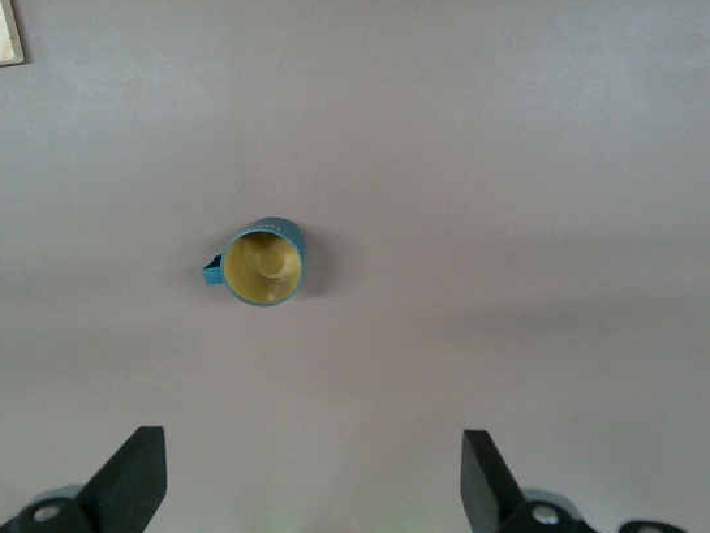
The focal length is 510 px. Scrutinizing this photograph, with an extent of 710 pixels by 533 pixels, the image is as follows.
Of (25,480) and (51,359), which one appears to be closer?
(51,359)

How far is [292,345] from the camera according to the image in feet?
2.075

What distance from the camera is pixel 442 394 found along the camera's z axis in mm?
654

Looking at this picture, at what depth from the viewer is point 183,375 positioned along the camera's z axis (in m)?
0.640

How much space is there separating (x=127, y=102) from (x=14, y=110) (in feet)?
0.413

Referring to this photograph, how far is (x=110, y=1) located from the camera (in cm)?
52.5

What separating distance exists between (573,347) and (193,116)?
538 mm

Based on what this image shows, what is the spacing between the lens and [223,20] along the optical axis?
1.746 ft

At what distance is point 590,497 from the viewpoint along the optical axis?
2.293 ft

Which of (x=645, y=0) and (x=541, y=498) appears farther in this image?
(x=541, y=498)

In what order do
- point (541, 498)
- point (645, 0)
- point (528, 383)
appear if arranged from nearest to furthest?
point (645, 0), point (528, 383), point (541, 498)

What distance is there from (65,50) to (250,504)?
60.7 cm

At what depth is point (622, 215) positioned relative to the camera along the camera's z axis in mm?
597

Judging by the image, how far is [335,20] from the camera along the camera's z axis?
0.535 metres

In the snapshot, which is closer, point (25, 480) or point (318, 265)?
point (318, 265)

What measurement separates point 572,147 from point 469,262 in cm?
17.6

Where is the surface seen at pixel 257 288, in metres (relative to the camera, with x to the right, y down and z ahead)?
(-0.109, 0.025, 0.562)

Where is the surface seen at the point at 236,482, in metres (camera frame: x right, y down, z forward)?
(-0.160, 0.292, 0.682)

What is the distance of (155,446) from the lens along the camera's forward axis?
145 millimetres

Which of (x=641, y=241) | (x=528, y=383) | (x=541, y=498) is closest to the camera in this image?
(x=641, y=241)

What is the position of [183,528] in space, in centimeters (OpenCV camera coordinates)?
(-23.9, 36.3, 69.9)

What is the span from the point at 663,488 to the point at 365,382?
44.5cm

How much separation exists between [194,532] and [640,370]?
25.13 inches
